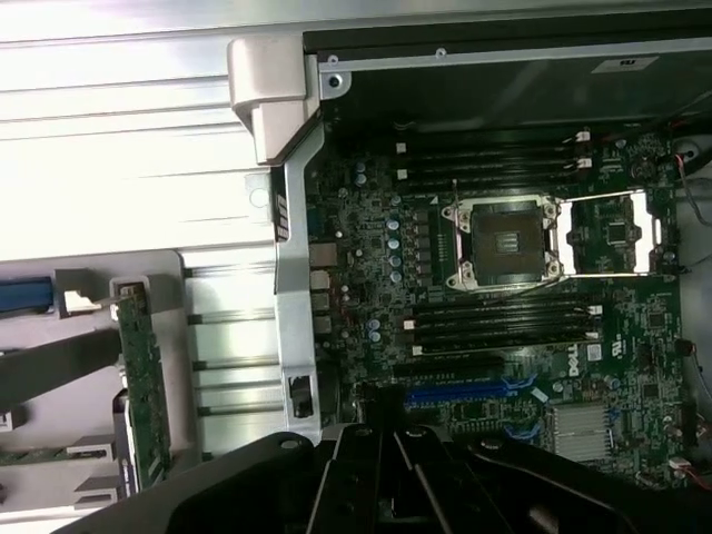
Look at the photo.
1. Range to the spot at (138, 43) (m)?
0.362 m
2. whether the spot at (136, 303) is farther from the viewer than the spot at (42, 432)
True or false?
False
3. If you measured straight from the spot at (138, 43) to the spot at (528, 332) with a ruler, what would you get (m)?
0.401 m
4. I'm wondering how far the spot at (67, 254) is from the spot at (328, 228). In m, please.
0.225 m
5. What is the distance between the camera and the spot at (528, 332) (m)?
0.353 m
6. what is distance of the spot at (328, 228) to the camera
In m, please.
0.349 m
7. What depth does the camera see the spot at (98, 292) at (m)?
0.364 m
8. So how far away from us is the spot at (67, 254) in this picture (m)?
0.368 m
